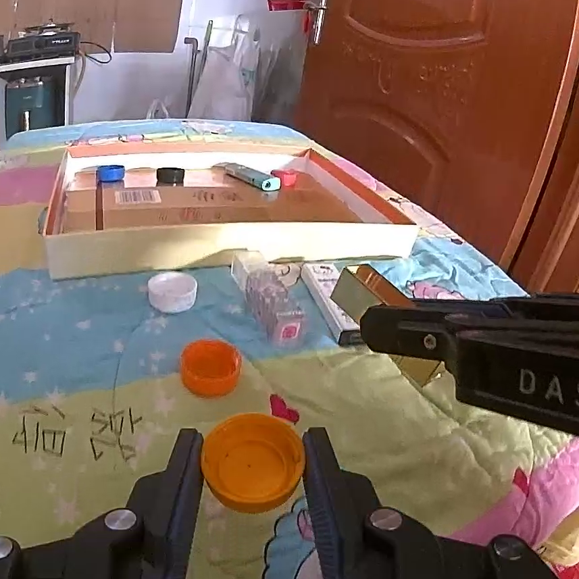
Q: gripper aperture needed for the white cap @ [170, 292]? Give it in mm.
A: 30
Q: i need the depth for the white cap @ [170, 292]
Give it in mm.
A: 247
